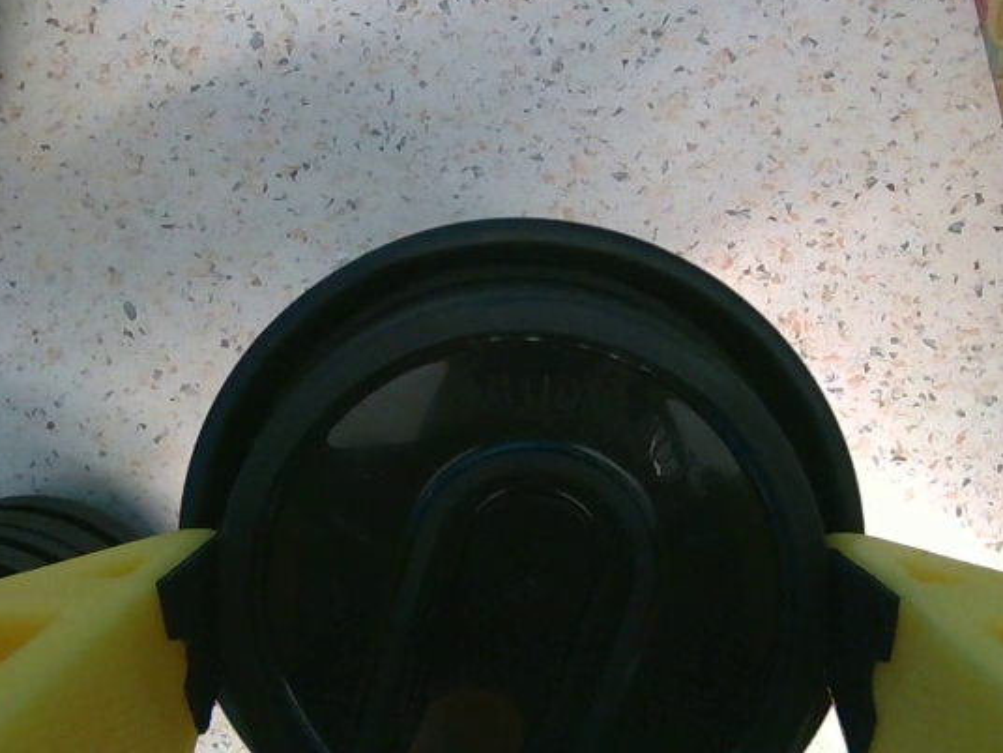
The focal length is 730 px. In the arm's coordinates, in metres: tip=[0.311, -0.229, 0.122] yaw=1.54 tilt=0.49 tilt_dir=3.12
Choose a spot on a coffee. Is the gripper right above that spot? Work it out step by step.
Coffee: pixel (521, 489)
Spot straight below the gripper: (518, 570)
Error right in the image ≈ 0.000 m
Error up in the image ≈ 0.012 m
Image right, in the arm's axes = (cos(yaw), sin(yaw)) = (cos(1.54), sin(1.54)) = (0.031, 1.000)
Image up, in the arm's axes = (-sin(yaw), cos(yaw)) = (-1.000, 0.031)
Move = error right * image right + error up * image up = 0.000 * (0.031, 1.000) + 0.012 * (-1.000, 0.031) = (-0.012, 0.000) m
Goal = tip + move = (0.311, -0.229) + (-0.012, 0.000) = (0.299, -0.229) m
Length of the move = sqrt((-0.012)^2 + 0.000^2) = 0.012 m
Lined up (within 0.02 m)? 0.012 < 0.02, so yes
